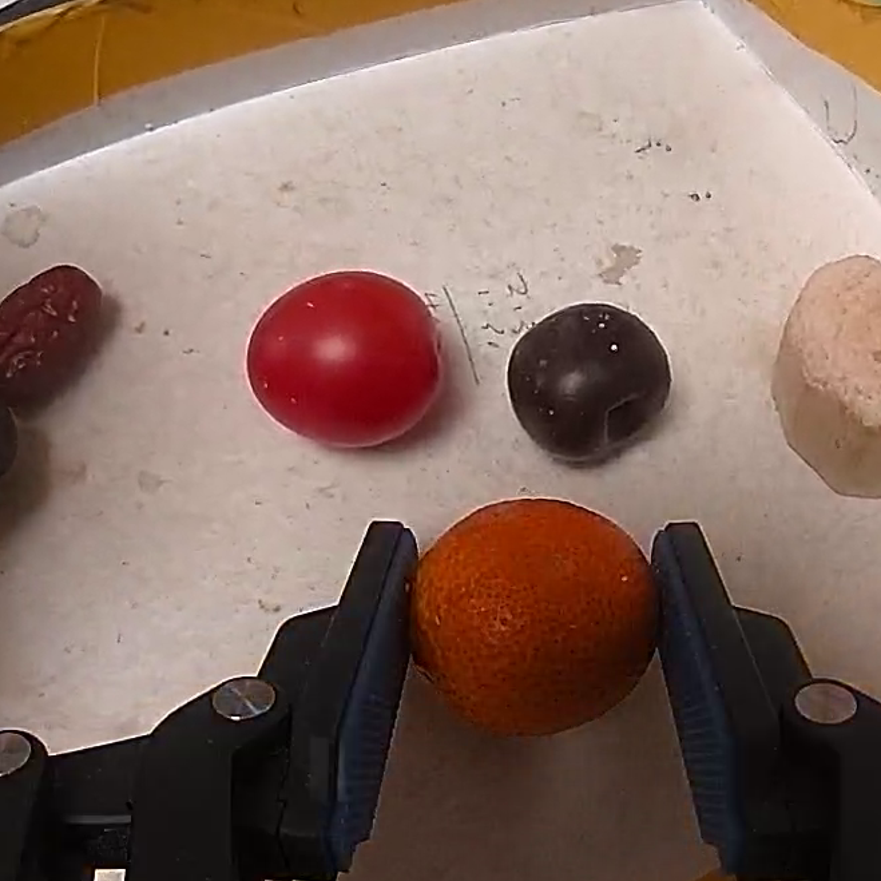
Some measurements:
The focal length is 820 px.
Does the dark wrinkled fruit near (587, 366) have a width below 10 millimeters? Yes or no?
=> No.
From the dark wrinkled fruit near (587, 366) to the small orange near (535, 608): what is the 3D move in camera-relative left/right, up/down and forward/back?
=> Left 9 millimeters, down 30 millimeters, back 33 millimeters.
